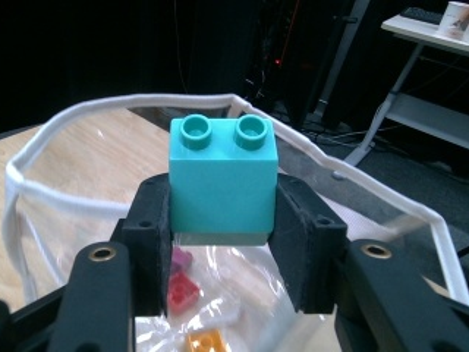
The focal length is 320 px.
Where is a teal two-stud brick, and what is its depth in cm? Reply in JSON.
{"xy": [222, 175], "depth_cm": 9.5}
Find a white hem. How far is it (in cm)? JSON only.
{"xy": [82, 110], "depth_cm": 24.1}
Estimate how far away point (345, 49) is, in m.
1.81
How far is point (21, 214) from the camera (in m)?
0.19
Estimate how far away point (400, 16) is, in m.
1.32
